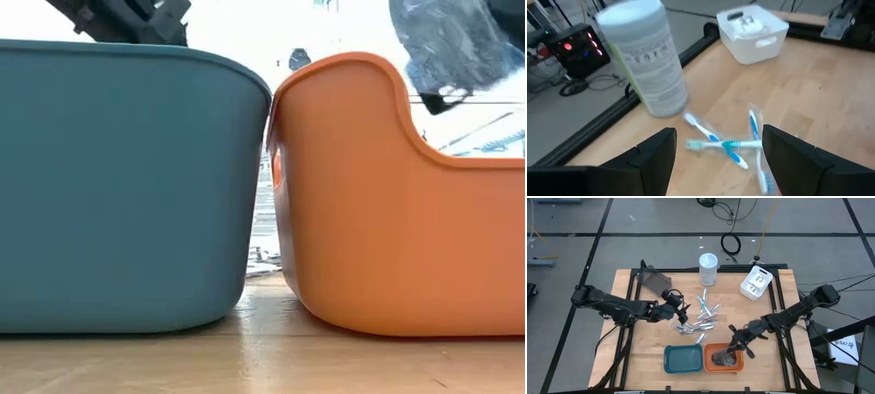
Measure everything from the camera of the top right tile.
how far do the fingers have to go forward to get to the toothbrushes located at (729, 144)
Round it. about 0.17 m
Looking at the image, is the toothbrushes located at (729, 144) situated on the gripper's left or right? right
